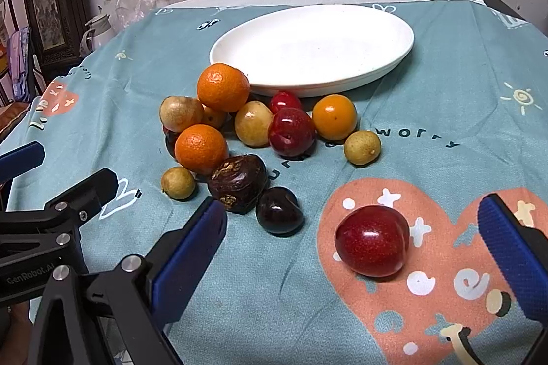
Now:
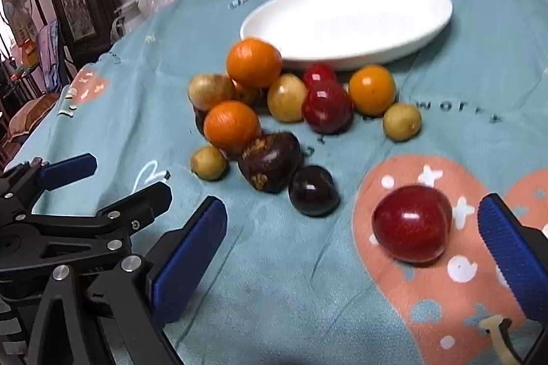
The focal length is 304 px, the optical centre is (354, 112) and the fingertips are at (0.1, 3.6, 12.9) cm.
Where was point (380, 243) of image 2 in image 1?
[343, 260]
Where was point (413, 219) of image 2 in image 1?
[373, 237]
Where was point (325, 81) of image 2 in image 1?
[290, 107]
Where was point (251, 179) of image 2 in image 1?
[220, 199]
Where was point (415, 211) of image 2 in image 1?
[375, 229]
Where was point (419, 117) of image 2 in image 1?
[379, 143]
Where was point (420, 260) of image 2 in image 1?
[381, 274]
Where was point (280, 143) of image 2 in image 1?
[247, 166]
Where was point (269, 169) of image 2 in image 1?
[237, 190]
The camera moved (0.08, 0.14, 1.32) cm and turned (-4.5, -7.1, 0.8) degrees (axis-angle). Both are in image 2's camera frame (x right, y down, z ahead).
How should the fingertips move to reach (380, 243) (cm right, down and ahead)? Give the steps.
Same point in image 1: (343, 260)
Lens distortion: too large to triangulate
Depth ≈ 14.4 cm
Right of the camera ≈ 1.3 cm
Down from the camera ≈ 6.7 cm
Offset = (right, down, depth) - fingertips = (1.3, 6.7, 14.4) - (0.1, 3.6, 12.9) = (1.2, 3.1, 1.5) cm
Would the fingertips close on that exact spot? no
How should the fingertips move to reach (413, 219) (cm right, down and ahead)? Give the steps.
Same point in image 1: (373, 237)
Lens distortion: small
With the camera's turn undone = (373, 237) rotated by (4.5, 7.1, -0.8) degrees = (412, 211)
Disparity in y = 211 - 219 = -8 px, too small to triangulate
Depth ≈ 13.3 cm
Right of the camera ≈ 2.8 cm
Down from the camera ≈ 5.0 cm
Offset = (right, down, depth) - fingertips = (2.8, 5.0, 13.3) - (0.1, 3.6, 12.9) = (2.7, 1.4, 0.4) cm
Would the fingertips close on that exact spot? maybe
